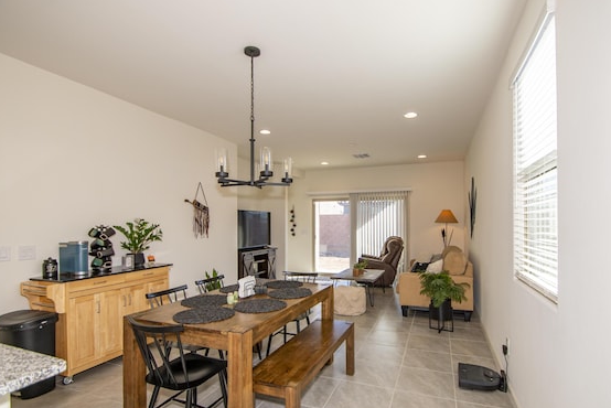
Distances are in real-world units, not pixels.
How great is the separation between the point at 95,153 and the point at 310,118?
8.16 feet

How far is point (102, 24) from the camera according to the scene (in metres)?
2.41

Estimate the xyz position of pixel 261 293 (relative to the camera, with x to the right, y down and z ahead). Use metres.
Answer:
(-0.36, 0.76, 2.71)

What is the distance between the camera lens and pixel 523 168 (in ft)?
7.23

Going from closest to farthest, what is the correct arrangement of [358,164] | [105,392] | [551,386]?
[551,386], [105,392], [358,164]

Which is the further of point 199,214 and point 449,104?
point 199,214

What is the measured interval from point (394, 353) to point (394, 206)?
15.6 ft

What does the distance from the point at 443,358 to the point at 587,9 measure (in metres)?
3.06

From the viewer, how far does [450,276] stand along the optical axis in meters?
4.29

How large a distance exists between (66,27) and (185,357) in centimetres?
251

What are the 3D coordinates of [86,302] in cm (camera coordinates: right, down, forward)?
(-197, 89, 299)

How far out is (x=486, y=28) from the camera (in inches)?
91.4

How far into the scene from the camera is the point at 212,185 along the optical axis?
5082mm

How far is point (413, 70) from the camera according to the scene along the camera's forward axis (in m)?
2.96

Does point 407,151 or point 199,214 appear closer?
point 199,214

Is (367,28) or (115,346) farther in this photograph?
(115,346)

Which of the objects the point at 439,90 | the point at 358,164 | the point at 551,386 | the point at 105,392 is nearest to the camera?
the point at 551,386

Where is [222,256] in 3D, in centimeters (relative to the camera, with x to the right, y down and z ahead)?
(-132, 85, 522)

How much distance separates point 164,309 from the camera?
2.30m

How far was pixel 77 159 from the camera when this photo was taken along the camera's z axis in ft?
11.1

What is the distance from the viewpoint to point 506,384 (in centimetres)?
250

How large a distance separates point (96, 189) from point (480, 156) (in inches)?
186

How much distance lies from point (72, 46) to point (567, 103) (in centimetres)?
340
